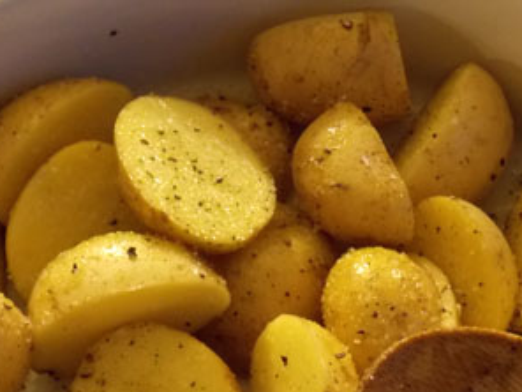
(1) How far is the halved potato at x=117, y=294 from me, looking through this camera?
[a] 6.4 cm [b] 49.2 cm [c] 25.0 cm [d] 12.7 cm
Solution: [b] 49.2 cm
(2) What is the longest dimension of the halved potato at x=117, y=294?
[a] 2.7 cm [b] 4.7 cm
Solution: [b] 4.7 cm
